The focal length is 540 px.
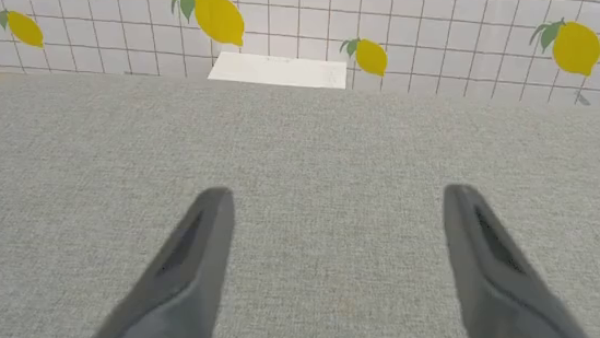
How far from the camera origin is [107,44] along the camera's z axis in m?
0.933

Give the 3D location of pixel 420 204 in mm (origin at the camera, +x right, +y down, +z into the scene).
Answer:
(65, 18, 286)

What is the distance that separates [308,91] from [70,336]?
0.254 metres

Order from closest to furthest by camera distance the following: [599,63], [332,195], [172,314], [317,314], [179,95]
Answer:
[172,314] < [317,314] < [332,195] < [179,95] < [599,63]

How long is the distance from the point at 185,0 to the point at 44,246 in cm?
69.1

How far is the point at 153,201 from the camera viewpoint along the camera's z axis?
0.938 feet

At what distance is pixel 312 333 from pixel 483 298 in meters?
0.146

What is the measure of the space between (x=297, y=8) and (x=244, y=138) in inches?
22.74

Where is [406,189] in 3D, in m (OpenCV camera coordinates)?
(0.060, 0.011, 0.295)

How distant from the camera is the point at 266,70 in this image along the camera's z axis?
34.35 inches

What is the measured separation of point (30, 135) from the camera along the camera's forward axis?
0.345m

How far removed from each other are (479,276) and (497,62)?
88.0 cm

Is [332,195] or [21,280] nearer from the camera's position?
[21,280]

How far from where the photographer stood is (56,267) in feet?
0.815

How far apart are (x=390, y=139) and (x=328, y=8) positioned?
568 mm

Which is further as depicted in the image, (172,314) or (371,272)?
(371,272)

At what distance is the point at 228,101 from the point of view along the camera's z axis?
1.272ft

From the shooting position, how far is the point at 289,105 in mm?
383

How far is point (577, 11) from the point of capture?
82.1 cm

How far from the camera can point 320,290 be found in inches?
9.36

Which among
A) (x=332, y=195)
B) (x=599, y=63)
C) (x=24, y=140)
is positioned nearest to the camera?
(x=332, y=195)

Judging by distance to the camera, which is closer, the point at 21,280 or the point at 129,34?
the point at 21,280

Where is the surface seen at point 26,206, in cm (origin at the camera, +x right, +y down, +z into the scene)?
(-14.5, 1.9, 28.5)
